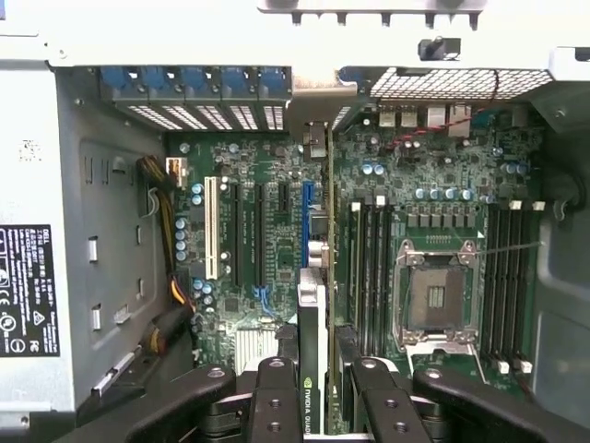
Operator: Can you see the processor socket?
Robot: Yes.
Operator: How far away does the gpu sit from the point where this was shot? Answer in inches.
Robot: 5.6
Operator: Looking at this photo, what's the depth of the point at 502,377? Answer in inches.
Robot: 12.9
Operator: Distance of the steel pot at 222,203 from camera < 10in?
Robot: Steel pot not found.
Operator: Would you say the blue latches at 194,82 sits under 10in away from the camera?
Robot: Yes.
